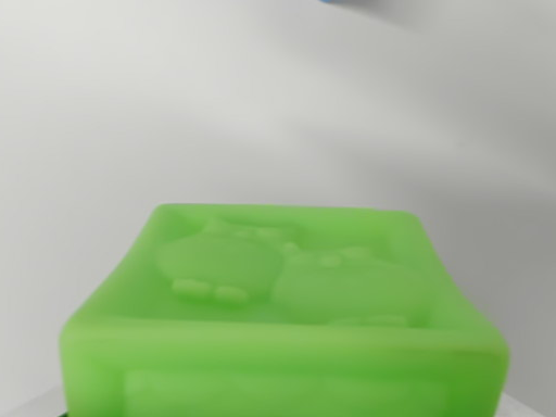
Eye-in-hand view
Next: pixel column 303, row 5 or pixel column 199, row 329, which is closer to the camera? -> Pixel column 199, row 329.
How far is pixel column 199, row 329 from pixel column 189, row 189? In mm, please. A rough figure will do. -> 176 mm.
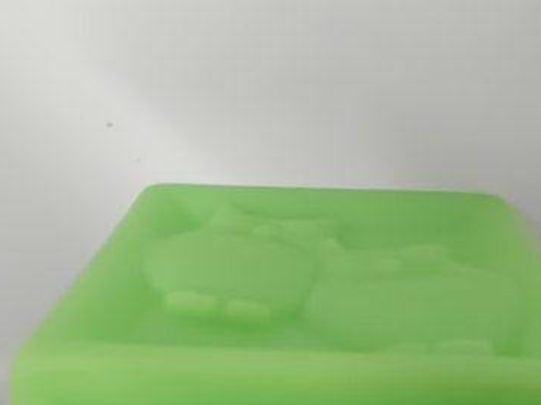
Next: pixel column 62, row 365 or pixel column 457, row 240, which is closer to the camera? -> Pixel column 62, row 365.
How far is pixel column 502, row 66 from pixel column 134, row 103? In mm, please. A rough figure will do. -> 52 mm.
